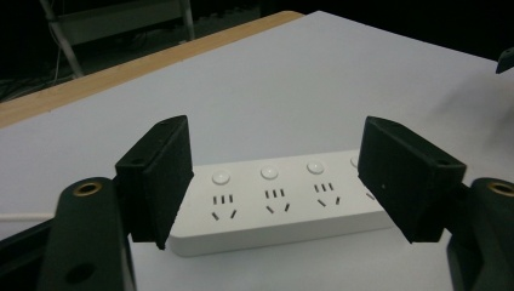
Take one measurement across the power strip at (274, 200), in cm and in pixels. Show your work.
Real size ≈ 7.2 cm
Edges: (269, 159), (281, 243)
Apparent size = √((281 − 269)² + (243 − 159)²) = 85 px
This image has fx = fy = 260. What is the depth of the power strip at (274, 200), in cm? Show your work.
Distance from the camera = focal length × real size ÷ apparent size = 260 × 7.2 ÷ 85 = 22.0 cm
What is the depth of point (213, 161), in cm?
28.0
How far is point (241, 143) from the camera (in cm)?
30.2
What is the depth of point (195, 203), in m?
0.207
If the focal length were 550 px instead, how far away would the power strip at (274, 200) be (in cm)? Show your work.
Distance from the camera = focal length × real size ÷ apparent size = 550 × 7.2 ÷ 85 = 46.6 cm
